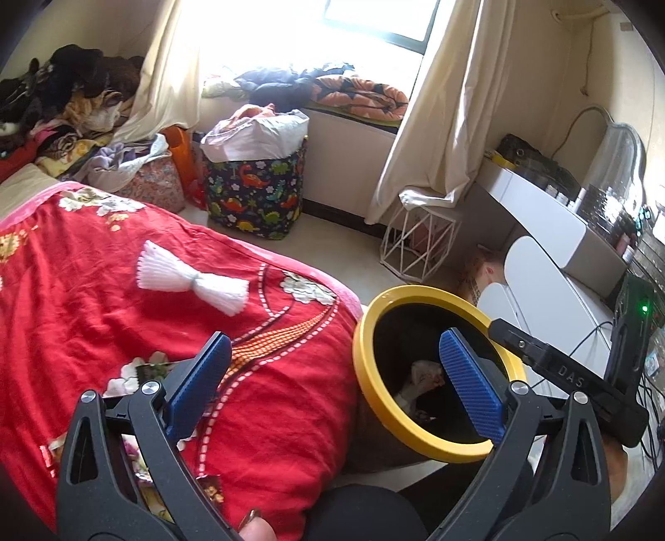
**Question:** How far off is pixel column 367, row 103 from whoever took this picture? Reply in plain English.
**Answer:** The picture puts pixel column 367, row 103 at a depth of 1178 millimeters.

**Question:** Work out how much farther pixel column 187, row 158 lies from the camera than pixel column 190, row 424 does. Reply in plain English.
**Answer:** Along the depth axis, pixel column 187, row 158 lies beyond pixel column 190, row 424 by 1226 millimeters.

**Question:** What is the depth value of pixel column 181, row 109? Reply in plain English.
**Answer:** As far as I can tell, pixel column 181, row 109 is 1191 millimeters from the camera.

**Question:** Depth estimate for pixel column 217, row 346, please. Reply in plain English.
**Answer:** Measured from the camera, pixel column 217, row 346 is 96 millimeters away.

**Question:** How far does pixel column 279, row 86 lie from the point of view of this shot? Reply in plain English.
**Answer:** From the lens, pixel column 279, row 86 is about 1143 millimeters away.

